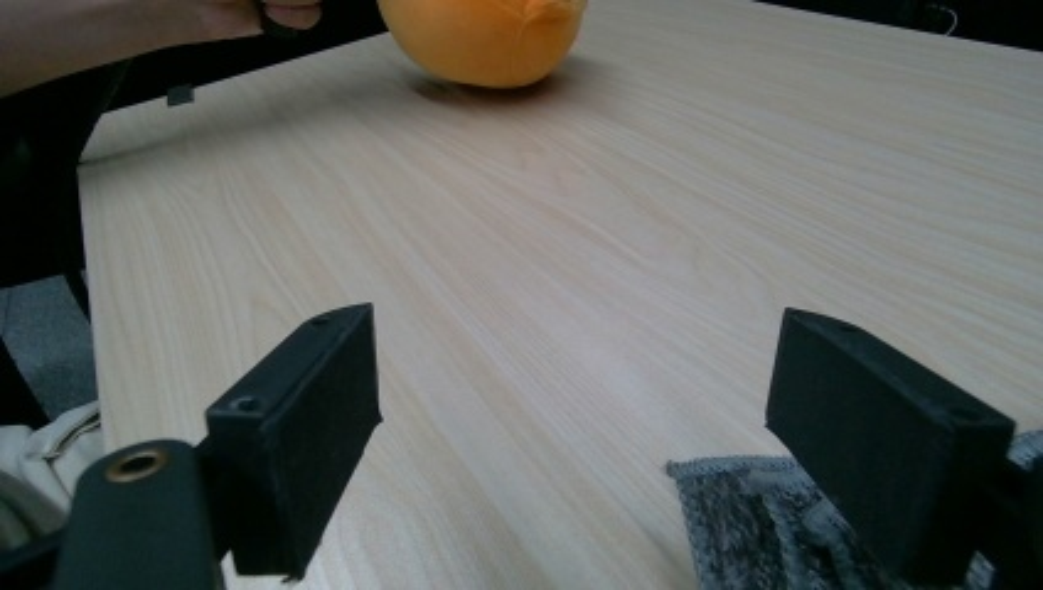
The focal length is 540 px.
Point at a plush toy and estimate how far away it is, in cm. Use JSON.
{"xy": [485, 38], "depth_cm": 36.9}
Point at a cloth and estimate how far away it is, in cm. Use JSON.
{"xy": [749, 517], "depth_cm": 13.6}
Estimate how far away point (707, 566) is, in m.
0.138
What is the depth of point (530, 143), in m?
0.349
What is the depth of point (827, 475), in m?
0.083
